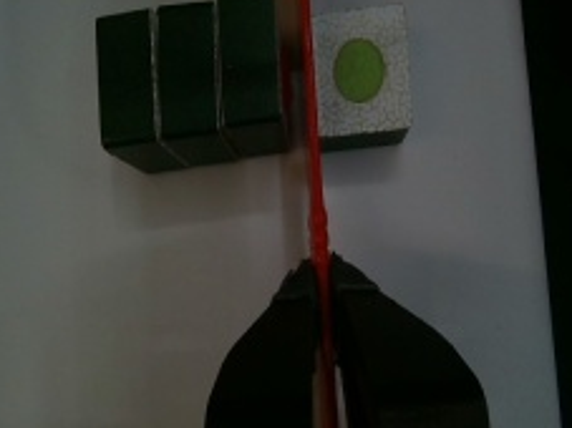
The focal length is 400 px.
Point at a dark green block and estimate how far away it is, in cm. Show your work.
Pixel: (250, 44)
Endpoints: (224, 74), (281, 70)
Size in pixels = sqrt((281 - 224)**2 + (74 - 70)**2) = 57 px
True size ~ 1.9 cm
Depth = focal length * true size / size in pixels = 400 * 1.9 / 57 = 13.3 cm
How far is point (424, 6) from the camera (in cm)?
16.2
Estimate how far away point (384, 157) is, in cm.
16.2
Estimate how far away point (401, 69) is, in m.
0.144
